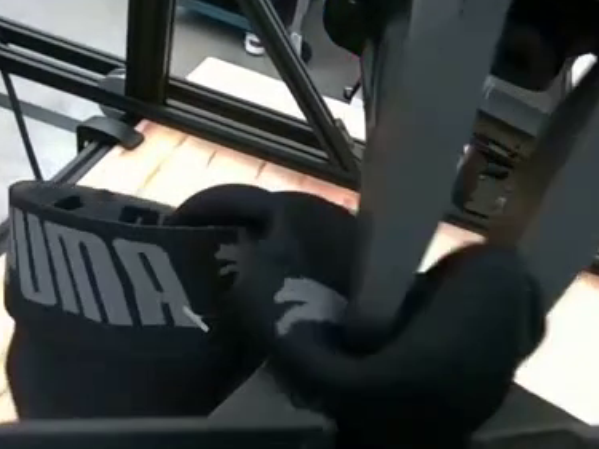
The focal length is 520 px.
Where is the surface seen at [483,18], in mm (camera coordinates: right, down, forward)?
(24, -26, 65)

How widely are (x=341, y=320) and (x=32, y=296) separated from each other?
0.238ft

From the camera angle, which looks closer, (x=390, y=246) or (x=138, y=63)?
(x=390, y=246)

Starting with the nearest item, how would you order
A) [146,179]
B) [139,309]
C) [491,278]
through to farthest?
[491,278] → [139,309] → [146,179]

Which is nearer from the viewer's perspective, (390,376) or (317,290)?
(390,376)

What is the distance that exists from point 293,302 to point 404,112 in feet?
0.118

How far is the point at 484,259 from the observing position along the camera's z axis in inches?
2.57

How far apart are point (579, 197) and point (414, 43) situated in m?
0.028

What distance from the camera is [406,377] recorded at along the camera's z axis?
0.064 m

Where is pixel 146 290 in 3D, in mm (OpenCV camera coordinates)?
(-31, 13, 106)

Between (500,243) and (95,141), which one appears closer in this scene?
(500,243)

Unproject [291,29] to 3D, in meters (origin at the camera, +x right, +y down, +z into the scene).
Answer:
(-0.034, -0.894, 2.354)

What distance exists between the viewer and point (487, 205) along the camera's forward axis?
20.63 inches

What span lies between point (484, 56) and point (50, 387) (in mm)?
109

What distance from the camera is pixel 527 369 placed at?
0.420 meters

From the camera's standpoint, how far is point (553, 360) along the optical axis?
1.422 ft

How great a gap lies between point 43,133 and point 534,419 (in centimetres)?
173.5

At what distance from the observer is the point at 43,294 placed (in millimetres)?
112

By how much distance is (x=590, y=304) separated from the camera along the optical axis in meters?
0.503

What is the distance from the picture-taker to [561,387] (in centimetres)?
41.2

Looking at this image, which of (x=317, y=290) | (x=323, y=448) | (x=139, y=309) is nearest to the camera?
(x=323, y=448)

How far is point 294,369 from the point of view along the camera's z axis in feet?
0.227
